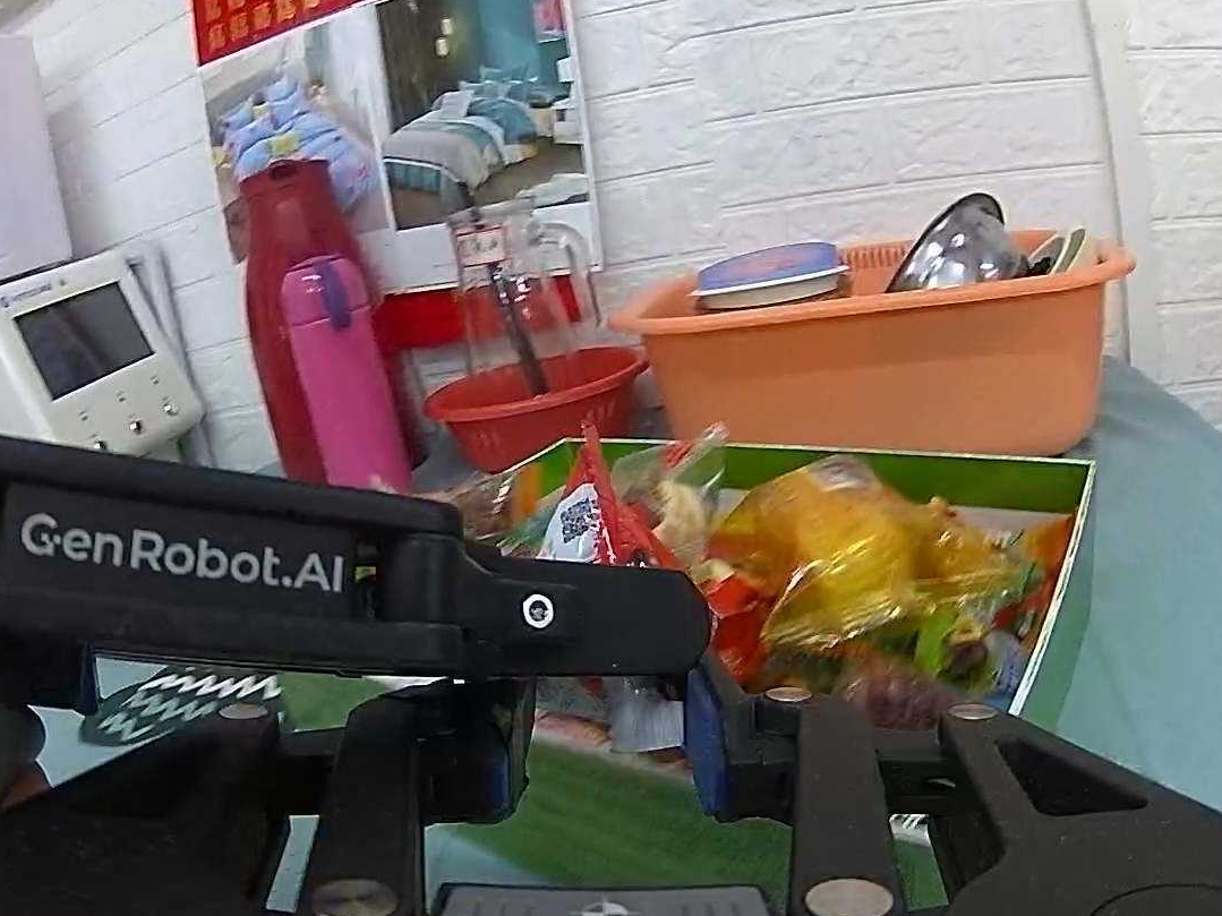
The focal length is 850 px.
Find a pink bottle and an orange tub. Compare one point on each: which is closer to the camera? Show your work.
Pink bottle: pixel (341, 371), depth ≈ 57.5 cm
Orange tub: pixel (983, 371), depth ≈ 42.3 cm
Comparison: 42.3 < 57.5
Answer: orange tub
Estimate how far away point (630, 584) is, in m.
0.11
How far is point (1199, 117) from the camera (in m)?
0.54
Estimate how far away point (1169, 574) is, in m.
0.31
